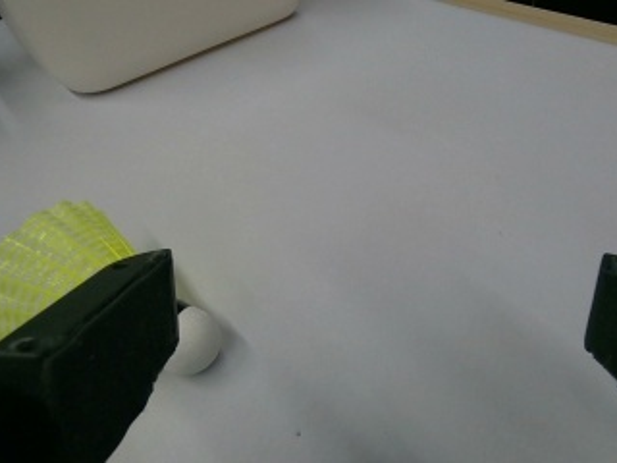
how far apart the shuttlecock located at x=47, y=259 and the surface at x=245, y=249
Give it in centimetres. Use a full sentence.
The straight-line distance between the shuttlecock located at x=47, y=259 and the surface at x=245, y=249 is 8.7 cm.
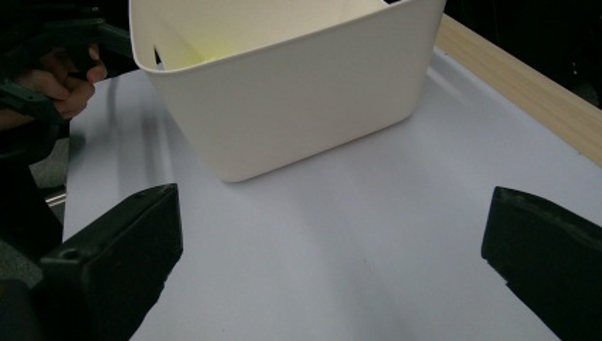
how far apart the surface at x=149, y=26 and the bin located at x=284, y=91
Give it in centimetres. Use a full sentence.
The straight-line distance between the surface at x=149, y=26 and the bin located at x=284, y=91 is 17.2 cm.
